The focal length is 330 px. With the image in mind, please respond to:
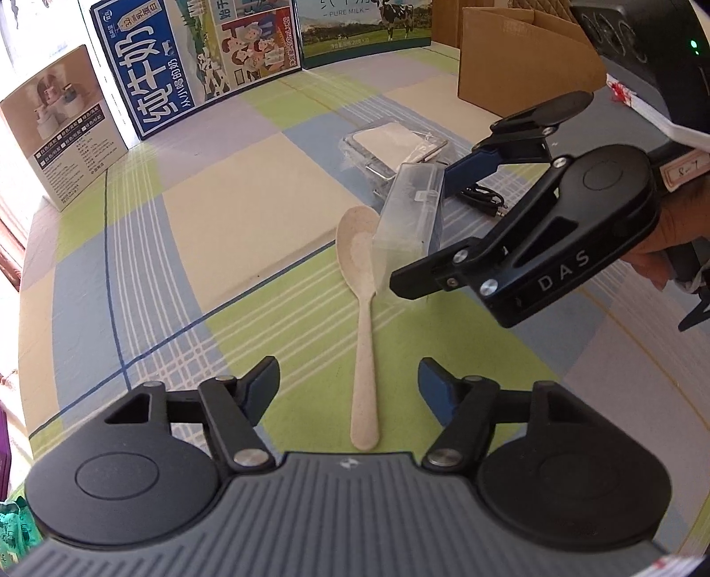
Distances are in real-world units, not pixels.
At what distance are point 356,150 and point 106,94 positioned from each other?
341 mm

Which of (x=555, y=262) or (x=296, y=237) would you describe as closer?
(x=555, y=262)

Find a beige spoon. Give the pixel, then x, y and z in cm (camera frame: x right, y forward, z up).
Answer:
(364, 337), at (0.6, 18.7, -2.8)

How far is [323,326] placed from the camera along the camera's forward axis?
0.638 feet

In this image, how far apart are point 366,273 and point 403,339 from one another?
5.2 centimetres

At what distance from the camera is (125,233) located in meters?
0.254

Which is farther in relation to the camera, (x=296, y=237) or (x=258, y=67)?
(x=258, y=67)

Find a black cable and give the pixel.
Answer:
(482,202)

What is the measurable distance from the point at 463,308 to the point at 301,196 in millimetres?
154

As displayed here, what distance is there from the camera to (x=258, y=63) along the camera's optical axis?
1.281ft

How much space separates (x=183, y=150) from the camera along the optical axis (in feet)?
1.072

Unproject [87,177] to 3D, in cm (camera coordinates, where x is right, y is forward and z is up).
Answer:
(-33.6, 30.5, 13.9)

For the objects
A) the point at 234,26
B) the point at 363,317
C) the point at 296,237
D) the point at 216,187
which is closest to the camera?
the point at 363,317

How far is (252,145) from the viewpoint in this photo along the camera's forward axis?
0.315m

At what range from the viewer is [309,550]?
0.127 ft

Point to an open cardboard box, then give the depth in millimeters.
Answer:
(524, 58), 251 millimeters

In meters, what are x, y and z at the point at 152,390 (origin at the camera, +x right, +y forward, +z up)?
(-0.060, 0.084, -0.031)

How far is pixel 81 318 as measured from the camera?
0.203 m

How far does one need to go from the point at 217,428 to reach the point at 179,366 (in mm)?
134

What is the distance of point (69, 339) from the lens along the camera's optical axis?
0.192 metres
